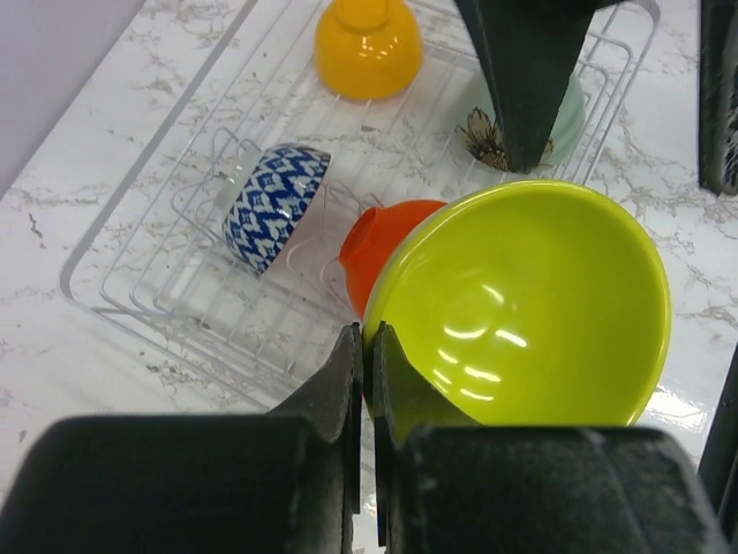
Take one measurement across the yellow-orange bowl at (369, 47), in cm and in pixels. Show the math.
True span ≈ 10.5 cm
Opposite edges: (315, 50), (423, 50)
Span in pixels = 423 - 315 = 108 px
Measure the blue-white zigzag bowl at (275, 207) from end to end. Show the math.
True span ≈ 9.3 cm
Opposite edges: (233, 252), (296, 144)
Span in pixels = sqrt((296 - 233)^2 + (252 - 144)^2) = 125 px
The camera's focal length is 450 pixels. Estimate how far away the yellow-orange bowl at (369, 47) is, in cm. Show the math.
Distance = focal length * true span / span in pixels = 450 * 10.5 / 108 = 43.8 cm
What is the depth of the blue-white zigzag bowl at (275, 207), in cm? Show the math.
Distance = focal length * true span / span in pixels = 450 * 9.3 / 125 = 33.5 cm
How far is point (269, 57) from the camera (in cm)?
49.1
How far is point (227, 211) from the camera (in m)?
0.33
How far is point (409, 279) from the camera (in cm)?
16.6
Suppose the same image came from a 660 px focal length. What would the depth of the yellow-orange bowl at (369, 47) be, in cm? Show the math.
Distance = focal length * true span / span in pixels = 660 * 10.5 / 108 = 64.2 cm
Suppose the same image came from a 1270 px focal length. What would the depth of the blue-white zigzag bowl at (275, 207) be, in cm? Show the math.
Distance = focal length * true span / span in pixels = 1270 * 9.3 / 125 = 94.5 cm
